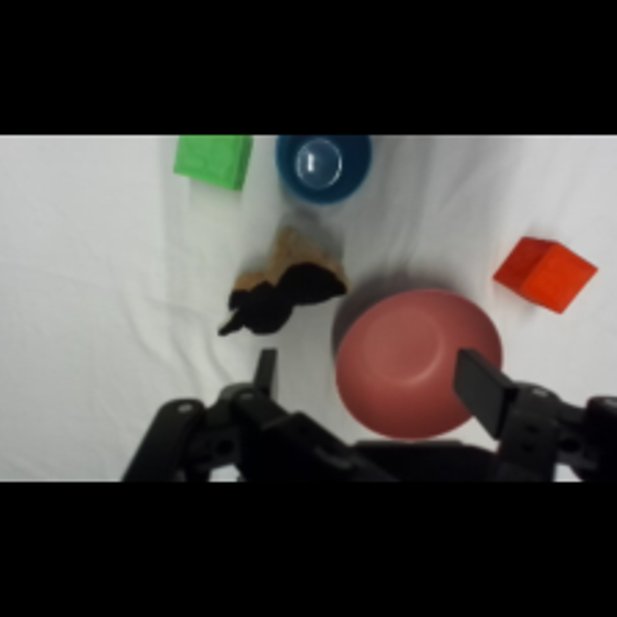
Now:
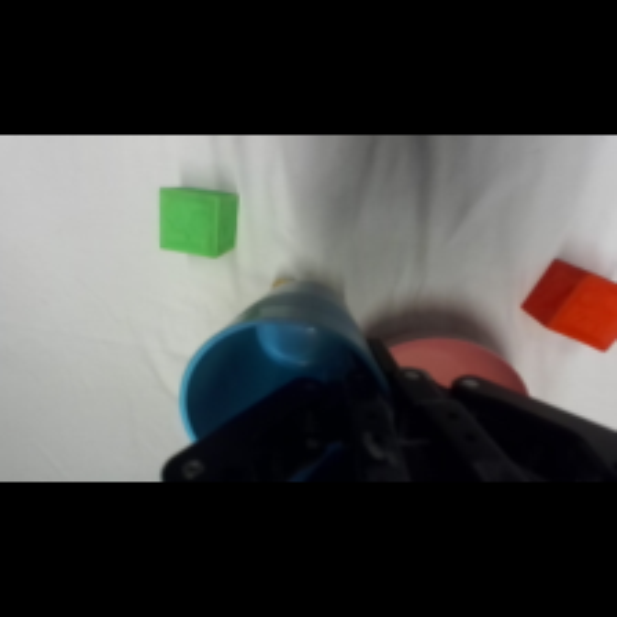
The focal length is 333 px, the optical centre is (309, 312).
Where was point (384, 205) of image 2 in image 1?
[390, 170]
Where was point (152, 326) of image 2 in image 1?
[135, 268]
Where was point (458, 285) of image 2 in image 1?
[444, 252]
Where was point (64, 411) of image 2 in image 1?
[4, 363]
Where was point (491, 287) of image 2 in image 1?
[471, 258]
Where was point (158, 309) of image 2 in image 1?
[145, 250]
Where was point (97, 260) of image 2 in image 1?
[82, 187]
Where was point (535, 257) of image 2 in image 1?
[508, 234]
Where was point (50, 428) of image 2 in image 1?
out of view
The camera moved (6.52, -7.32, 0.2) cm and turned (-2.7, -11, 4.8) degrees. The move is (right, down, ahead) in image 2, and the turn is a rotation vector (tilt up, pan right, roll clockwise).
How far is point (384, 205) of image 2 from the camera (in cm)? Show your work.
Match in image 1: (390, 170)
Lens distortion: small
With the camera's turn undone = (390, 170) rotated by (2.7, 11, -4.8) degrees = (450, 131)
Shift in y = 131 - 205 = -74 px
Pixels from centre = 131 - 312 = -181 px
Depth = (focal length * move down - pixels from centre * move ahead) / shift = (333 * (-7.32) - (-181) * 0.2) / (-74) = (-2437.56 - (-36.2)) / (-74) = -2401.36 / (-74) = 32.5 cm
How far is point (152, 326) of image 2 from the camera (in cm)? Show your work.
Match in image 1: (135, 268)
Lens distortion: small
With the camera's turn undone = (135, 268) rotated by (2.7, 11, -4.8) degrees = (206, 267)
Shift in y = 267 - 326 = -59 px
Pixels from centre = 267 - 312 = -45 px
Depth = (focal length * move down - pixels from centre * move ahead) / shift = (333 * (-7.32) - (-45) * 0.2) / (-59) = (-2437.56 - (-9)) / (-59) = -2428.56 / (-59) = 41.2 cm
